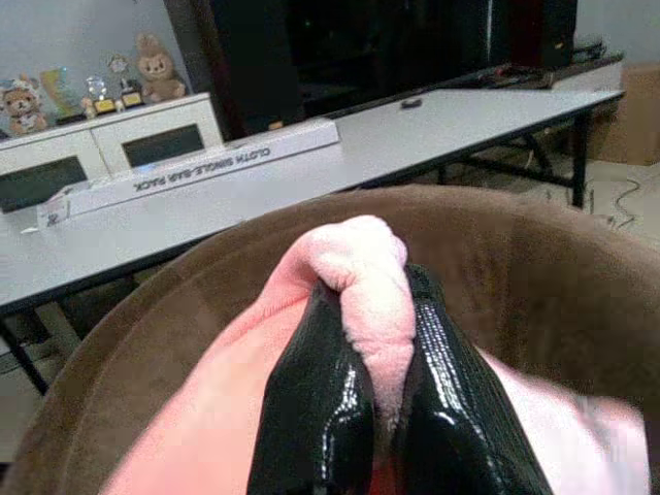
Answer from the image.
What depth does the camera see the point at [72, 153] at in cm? 116.5 cm
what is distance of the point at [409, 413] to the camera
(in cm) 6.1 cm
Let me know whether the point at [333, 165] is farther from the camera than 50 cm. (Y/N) Y
